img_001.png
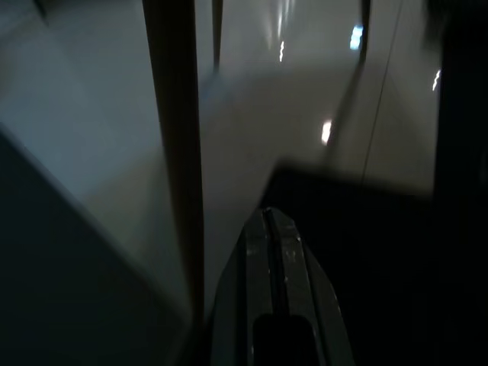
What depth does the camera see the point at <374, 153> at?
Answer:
Approximately 35 inches.
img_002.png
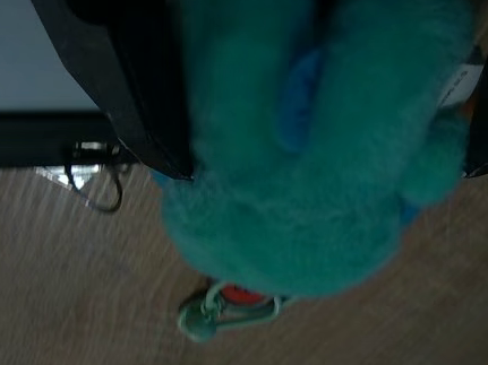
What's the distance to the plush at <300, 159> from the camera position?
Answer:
Approximately 4 inches.
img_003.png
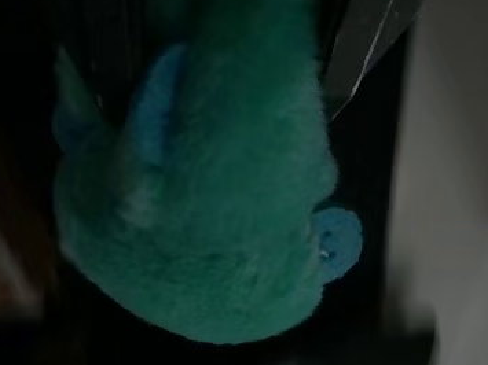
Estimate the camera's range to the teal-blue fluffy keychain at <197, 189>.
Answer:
Approximately 3 inches.
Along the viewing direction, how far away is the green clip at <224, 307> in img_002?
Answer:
Approximately 7 inches.
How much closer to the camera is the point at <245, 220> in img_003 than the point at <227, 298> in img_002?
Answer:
4 inches.
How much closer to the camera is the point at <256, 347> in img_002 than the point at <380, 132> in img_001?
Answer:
27 inches.
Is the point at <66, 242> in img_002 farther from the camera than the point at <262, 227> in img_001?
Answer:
Yes.
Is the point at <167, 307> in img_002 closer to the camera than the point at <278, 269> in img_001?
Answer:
No.
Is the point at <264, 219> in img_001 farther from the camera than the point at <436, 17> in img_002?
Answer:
Yes.
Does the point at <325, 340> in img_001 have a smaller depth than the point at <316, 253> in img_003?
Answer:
Yes.
